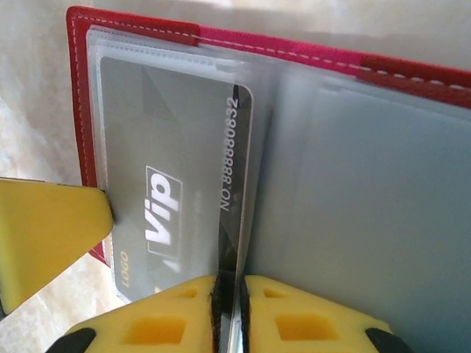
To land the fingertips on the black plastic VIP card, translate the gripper 1.4cm to the left, 4.4cm up and 1.4cm forward.
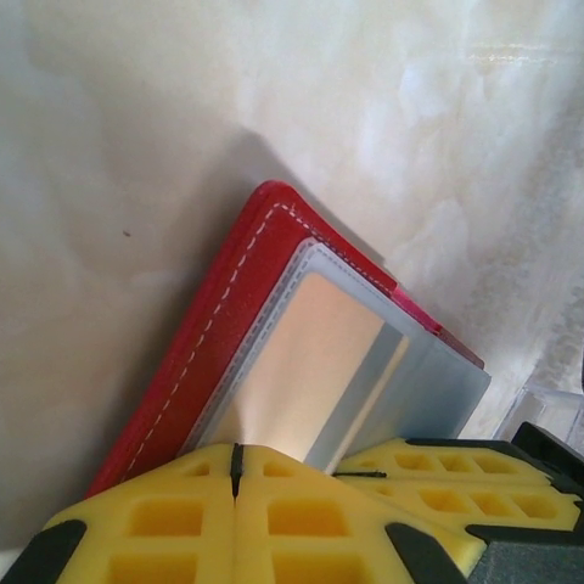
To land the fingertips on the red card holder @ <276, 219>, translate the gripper 0.7cm to the right, 4.8cm up and 0.8cm forward.
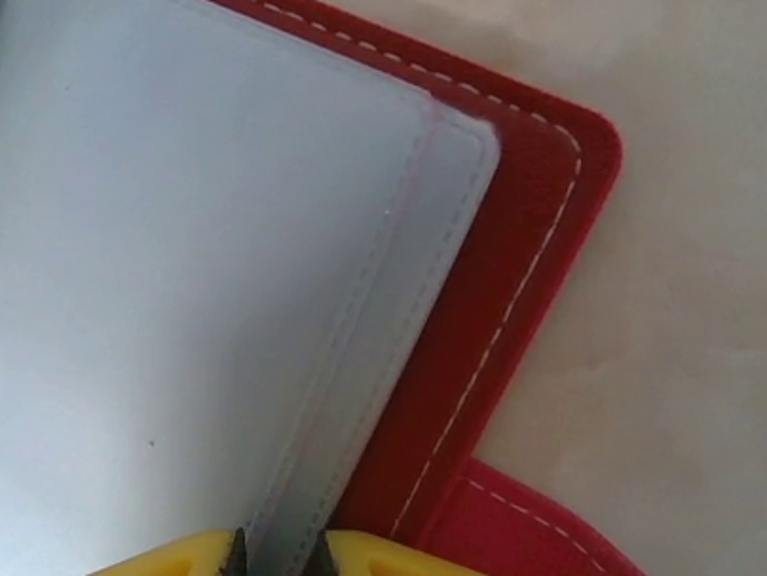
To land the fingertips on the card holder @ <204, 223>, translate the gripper 0.9cm to the left, 4.2cm up and 1.0cm forward.
